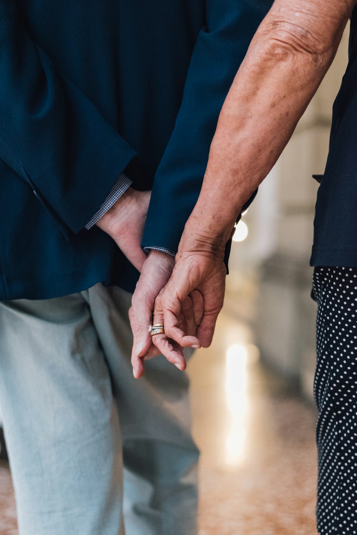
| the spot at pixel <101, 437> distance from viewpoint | 42.7in |
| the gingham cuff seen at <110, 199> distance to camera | 41.0in |
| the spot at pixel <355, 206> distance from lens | 33.2in |
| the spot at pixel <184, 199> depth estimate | 40.8in |
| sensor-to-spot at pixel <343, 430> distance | 35.7in |
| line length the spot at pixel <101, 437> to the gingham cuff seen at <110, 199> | 13.2in |
